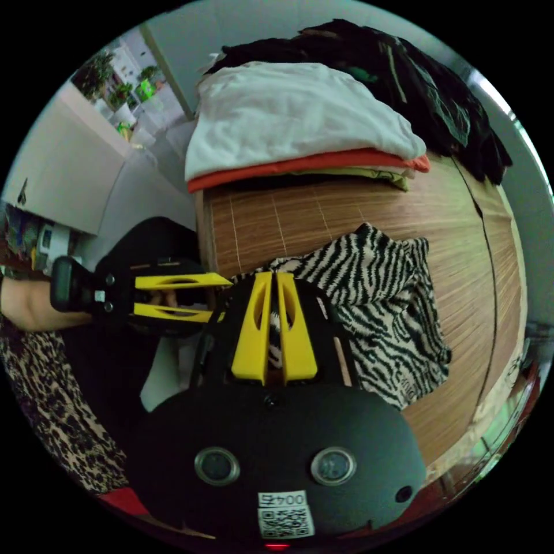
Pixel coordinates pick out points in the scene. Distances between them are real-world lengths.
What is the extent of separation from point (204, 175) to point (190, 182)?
28 millimetres

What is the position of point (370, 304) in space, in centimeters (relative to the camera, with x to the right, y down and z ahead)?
(13.4, 3.2, 20.9)

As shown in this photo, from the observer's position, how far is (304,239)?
252mm

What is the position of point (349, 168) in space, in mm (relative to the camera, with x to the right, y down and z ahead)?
(123, -196, 222)

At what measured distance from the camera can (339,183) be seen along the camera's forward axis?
261mm

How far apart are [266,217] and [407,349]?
343 mm

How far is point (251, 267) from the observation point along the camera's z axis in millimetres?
246

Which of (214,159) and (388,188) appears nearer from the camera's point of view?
(214,159)

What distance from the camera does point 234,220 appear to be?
0.851 ft

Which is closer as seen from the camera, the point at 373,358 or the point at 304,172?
the point at 373,358

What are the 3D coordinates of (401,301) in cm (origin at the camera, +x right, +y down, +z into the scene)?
(19.1, 3.0, 20.4)

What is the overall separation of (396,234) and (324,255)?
177mm

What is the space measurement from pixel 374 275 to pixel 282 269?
5.35 inches

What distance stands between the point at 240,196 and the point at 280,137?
4.87 inches

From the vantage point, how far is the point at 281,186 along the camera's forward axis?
0.263 meters

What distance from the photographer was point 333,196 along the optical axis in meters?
0.259

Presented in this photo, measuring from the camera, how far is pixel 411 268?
0.212 metres

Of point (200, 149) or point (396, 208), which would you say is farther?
point (396, 208)

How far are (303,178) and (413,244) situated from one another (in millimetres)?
234

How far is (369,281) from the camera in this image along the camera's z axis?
0.683 feet

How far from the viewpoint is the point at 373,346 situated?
20.0 cm
